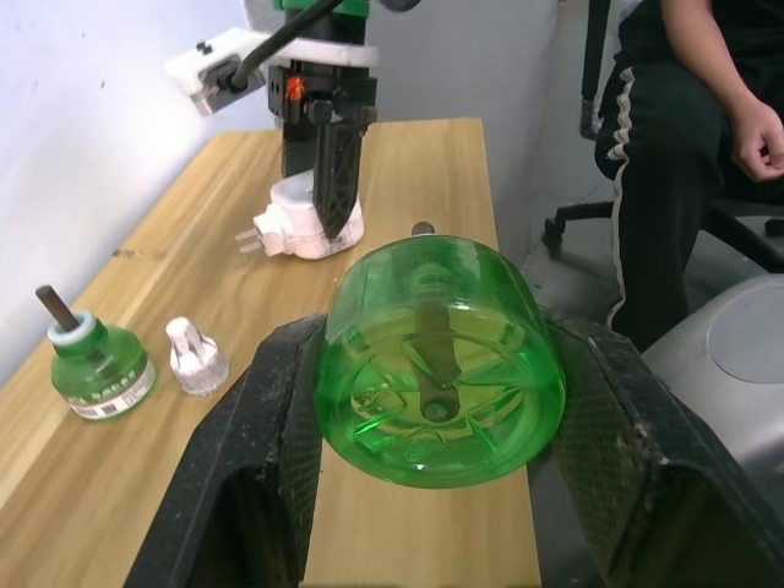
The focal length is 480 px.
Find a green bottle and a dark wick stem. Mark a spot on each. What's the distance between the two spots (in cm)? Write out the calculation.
Green bottle: pixel (442, 391), depth ≈ 8.3 cm
Dark wick stem: pixel (53, 303), depth ≈ 22.1 cm
Difference in the image plane ≈ 16.4 cm
Depth difference = 22.1 − 8.3 = 13.8 cm
Straight-line distance = √(difference in the image plane² + depth difference²) = √(16.4² + 13.8²) = 21.4 cm
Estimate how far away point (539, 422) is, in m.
0.083
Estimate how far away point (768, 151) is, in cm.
78.0
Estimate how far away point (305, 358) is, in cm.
8.0
